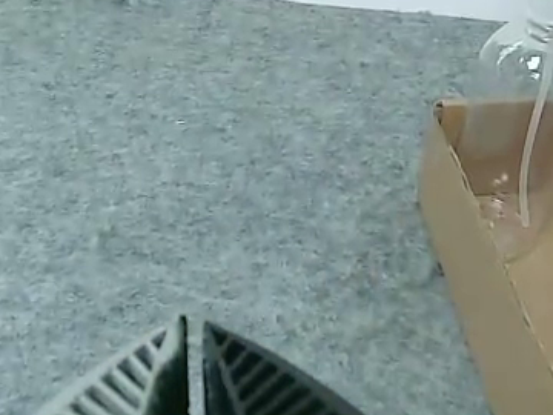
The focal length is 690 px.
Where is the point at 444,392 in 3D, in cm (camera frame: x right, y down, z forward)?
(7.7, 8.4, 31.7)

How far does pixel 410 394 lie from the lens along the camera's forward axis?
12.46 inches

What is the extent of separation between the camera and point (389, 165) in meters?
0.409

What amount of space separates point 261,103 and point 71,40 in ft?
0.502

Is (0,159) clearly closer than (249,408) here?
No

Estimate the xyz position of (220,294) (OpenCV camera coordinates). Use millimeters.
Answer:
(-29, 44, 352)

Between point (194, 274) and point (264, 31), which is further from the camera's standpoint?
point (264, 31)

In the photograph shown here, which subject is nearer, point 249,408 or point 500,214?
point 249,408

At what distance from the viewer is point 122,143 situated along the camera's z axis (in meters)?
0.423

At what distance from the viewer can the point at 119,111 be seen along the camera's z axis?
1.452 feet

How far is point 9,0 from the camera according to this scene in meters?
0.529

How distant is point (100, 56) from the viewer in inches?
18.94

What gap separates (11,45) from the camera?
0.490 m

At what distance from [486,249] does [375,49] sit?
24.3 centimetres

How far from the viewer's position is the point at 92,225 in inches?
15.03

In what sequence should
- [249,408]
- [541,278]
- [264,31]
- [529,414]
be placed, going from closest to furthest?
[249,408] → [529,414] → [541,278] → [264,31]

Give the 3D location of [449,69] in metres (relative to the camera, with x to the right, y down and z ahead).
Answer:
(0.117, -0.093, 0.475)

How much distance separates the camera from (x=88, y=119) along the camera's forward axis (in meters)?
0.437

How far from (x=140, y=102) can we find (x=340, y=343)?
212 millimetres

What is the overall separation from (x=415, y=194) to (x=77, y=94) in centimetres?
22.7

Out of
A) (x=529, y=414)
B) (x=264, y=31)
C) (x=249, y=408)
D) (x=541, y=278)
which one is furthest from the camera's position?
(x=264, y=31)

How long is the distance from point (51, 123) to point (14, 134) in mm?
23

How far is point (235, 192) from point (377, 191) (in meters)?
0.080
